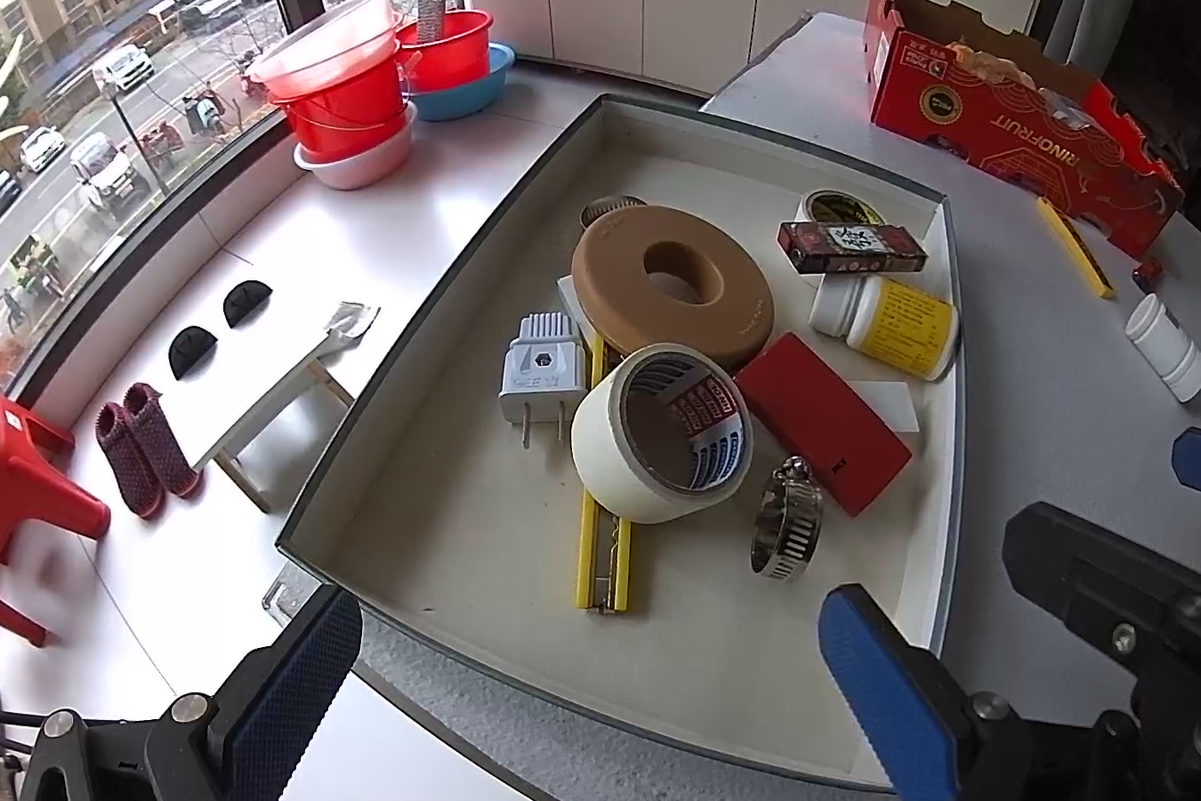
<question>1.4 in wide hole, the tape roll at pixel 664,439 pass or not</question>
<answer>No.</answer>
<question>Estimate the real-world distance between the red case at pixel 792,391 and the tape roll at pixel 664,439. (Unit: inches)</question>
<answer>2.0 in.</answer>
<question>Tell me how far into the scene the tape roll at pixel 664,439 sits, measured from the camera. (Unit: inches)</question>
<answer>7.7 in.</answer>
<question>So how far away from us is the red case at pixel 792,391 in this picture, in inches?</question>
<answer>7.3 in.</answer>
